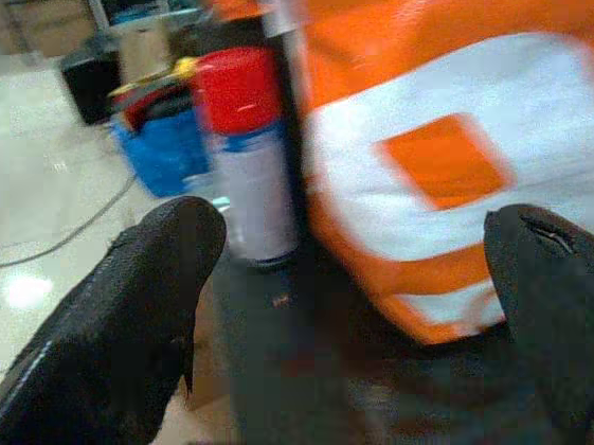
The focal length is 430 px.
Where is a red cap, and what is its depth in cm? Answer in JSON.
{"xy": [235, 79], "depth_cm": 30.2}
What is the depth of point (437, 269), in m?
0.292
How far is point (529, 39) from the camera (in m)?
0.230
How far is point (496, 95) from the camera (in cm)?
24.6
